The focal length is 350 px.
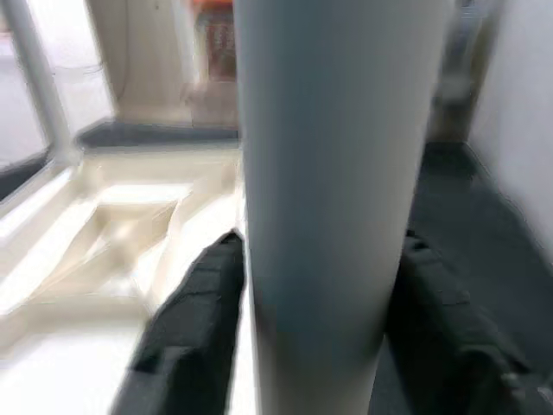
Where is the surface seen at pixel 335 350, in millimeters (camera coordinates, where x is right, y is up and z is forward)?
(13, -32, 76)

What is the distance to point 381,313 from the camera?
7.6cm

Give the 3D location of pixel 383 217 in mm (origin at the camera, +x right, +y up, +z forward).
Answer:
(19, -3, 63)

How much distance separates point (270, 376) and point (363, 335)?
27mm

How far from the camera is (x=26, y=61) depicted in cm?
43.7

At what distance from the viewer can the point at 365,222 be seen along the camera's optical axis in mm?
62

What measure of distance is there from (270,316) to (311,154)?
0.04m

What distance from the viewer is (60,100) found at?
1.519 ft

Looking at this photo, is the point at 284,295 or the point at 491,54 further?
the point at 491,54

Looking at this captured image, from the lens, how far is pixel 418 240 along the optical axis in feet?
0.27

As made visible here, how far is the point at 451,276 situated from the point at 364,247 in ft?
0.07

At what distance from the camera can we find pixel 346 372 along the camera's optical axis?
0.260ft

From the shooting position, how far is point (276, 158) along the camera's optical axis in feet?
0.20

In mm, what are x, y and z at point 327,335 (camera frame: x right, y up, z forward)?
(11, -28, 74)

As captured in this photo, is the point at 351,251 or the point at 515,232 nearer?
the point at 351,251

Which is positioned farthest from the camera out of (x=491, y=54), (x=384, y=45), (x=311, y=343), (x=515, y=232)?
(x=491, y=54)

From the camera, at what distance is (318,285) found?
0.223 feet

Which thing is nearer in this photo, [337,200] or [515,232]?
[337,200]

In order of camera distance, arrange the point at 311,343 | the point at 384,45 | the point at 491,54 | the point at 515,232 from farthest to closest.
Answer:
1. the point at 491,54
2. the point at 515,232
3. the point at 311,343
4. the point at 384,45

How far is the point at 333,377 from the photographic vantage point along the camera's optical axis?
7.9 centimetres
